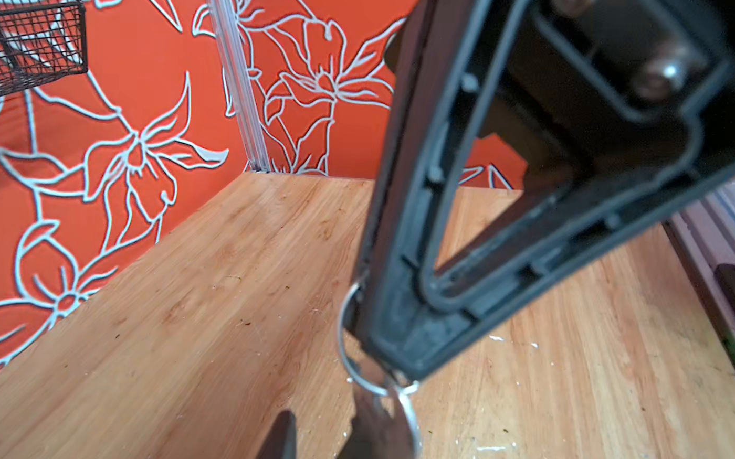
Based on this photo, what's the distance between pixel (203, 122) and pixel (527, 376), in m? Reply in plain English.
Going straight from pixel (203, 122) to pixel (527, 376) covers 0.659 m.
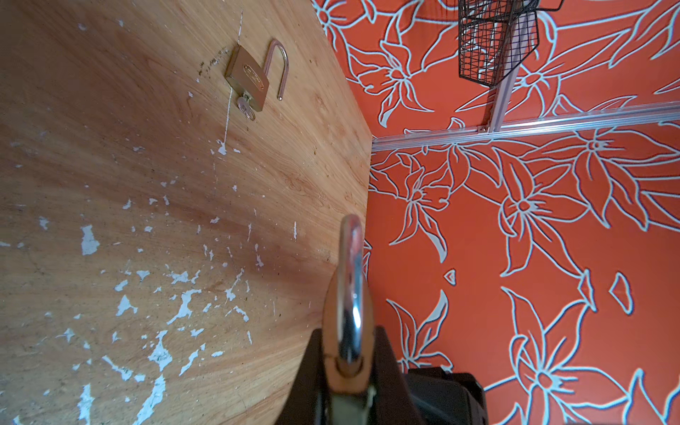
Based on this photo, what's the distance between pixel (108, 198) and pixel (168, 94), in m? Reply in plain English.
Going straight from pixel (108, 198) to pixel (168, 94) covers 0.102 m.
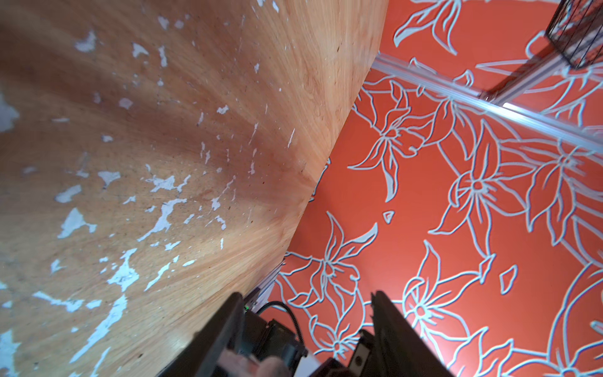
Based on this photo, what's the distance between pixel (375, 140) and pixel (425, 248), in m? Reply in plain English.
Going straight from pixel (375, 140) to pixel (425, 248) covers 0.364 m.
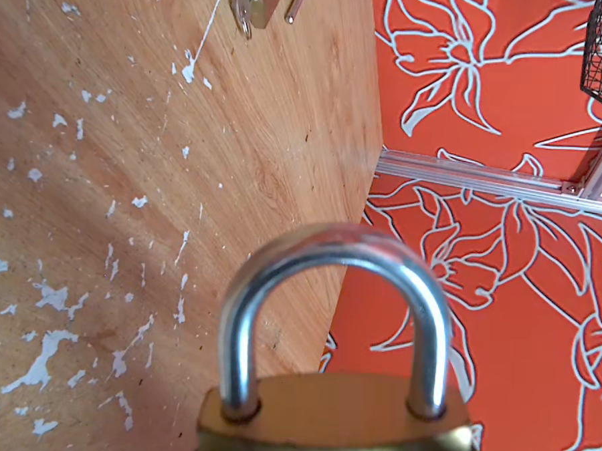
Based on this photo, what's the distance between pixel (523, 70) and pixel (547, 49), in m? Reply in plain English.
Going straight from pixel (523, 70) to pixel (547, 49) covers 0.046 m.
